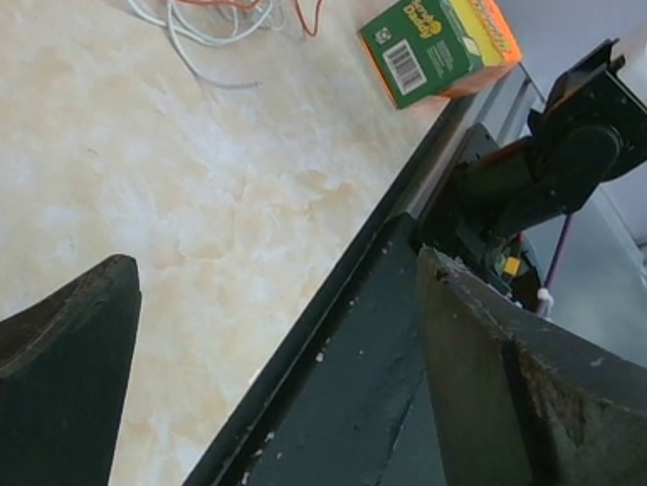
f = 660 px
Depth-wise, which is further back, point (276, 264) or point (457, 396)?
point (276, 264)
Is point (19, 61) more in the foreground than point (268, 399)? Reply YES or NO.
YES.
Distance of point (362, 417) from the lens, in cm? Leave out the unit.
34.2
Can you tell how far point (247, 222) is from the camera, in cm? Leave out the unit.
33.4
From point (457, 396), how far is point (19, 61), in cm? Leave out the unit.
23.4
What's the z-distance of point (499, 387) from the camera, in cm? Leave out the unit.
9.7
